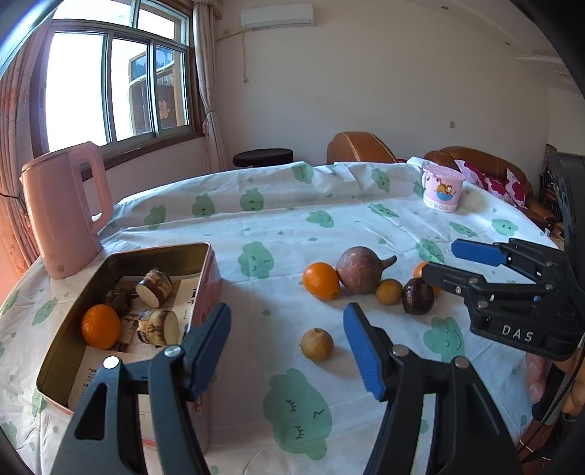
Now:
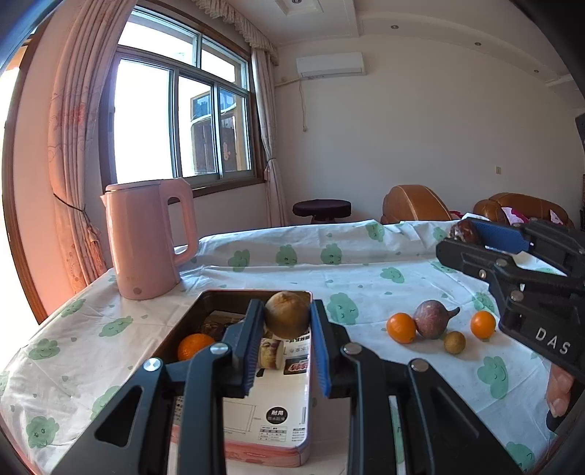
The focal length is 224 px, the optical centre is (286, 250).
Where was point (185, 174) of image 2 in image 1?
[120, 137]
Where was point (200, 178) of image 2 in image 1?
[136, 139]
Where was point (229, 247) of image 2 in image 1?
[145, 205]
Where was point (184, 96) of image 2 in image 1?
[121, 58]
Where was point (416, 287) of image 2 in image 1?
[348, 231]
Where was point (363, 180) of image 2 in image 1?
[307, 128]
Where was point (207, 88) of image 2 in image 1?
[144, 48]
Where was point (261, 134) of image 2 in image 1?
[199, 88]
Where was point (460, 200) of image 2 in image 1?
[409, 149]
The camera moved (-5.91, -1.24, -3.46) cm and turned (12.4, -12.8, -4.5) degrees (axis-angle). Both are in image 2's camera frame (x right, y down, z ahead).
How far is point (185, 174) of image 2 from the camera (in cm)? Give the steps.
Same point in image 1: (120, 137)
Lens distortion: too large to triangulate
Depth by eye ≈ 143.8 cm
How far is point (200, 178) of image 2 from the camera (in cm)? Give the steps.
Same point in image 1: (136, 139)
Lens distortion: too large to triangulate
Depth by eye ≈ 155.2 cm
